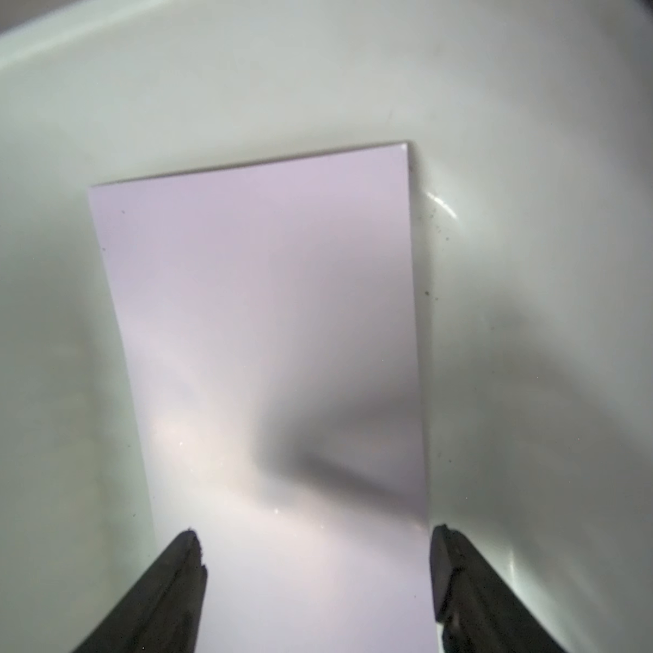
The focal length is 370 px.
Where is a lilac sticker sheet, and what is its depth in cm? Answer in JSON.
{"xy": [266, 316], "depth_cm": 11.4}
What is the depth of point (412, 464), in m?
0.11
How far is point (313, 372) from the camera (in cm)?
11.5
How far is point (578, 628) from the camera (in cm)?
11.3
